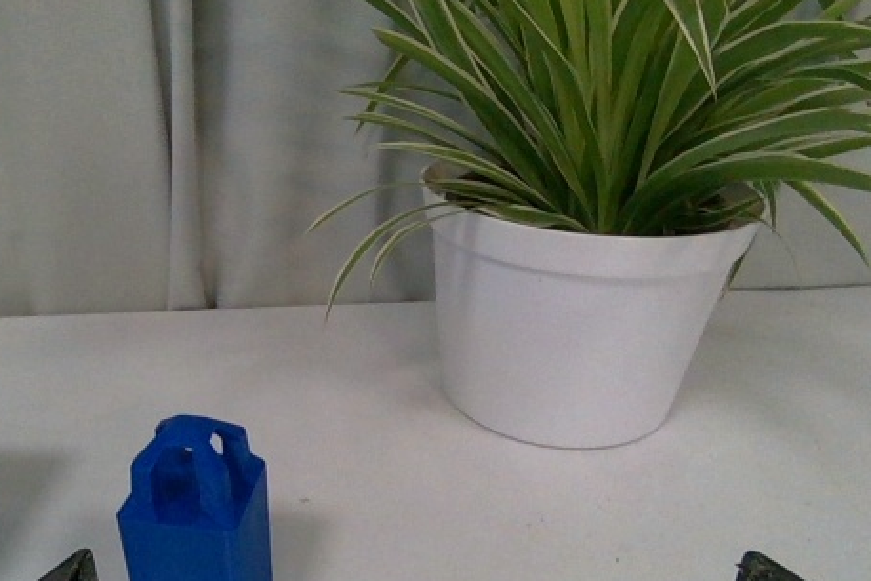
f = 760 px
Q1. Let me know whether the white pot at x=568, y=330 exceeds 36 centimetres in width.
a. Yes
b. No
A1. b. No

